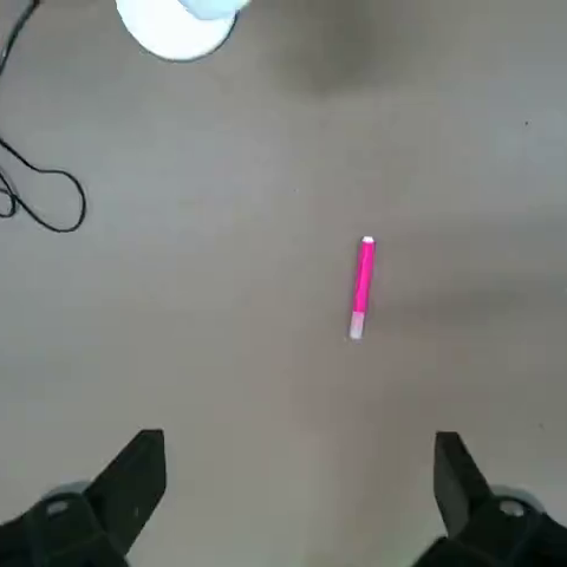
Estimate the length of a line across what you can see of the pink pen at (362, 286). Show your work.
Physical size ≈ 13.3 cm
Opposite edges: (356, 340), (368, 236)
Size in pixels = √((368 - 356)² + (340 - 236)²) = 105 px
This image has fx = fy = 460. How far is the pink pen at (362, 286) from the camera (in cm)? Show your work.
Depth = focal length × physical size / size in pixels = 460 × 13.3 / 105 = 58.3 cm
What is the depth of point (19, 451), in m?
0.634
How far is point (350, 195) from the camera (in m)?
0.573
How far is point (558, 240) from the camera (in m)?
0.587
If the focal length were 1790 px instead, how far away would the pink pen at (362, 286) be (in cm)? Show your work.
Depth = focal length × physical size / size in pixels = 1790 × 13.3 / 105 = 226.7 cm
